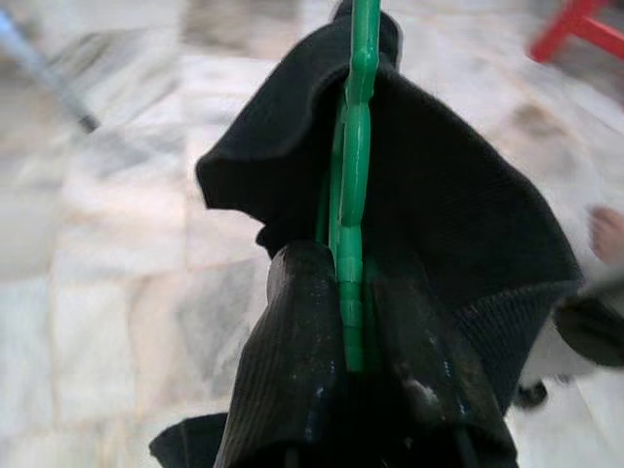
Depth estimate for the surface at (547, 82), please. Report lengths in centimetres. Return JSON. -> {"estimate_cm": 100.1}
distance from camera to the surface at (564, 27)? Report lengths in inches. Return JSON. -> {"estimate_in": 37.2}
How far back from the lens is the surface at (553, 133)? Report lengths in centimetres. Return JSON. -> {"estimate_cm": 94.8}
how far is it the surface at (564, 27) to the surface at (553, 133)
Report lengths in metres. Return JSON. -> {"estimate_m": 0.254}
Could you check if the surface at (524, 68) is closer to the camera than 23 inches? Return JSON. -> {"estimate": false}
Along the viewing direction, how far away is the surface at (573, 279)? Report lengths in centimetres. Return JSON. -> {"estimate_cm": 8.2}
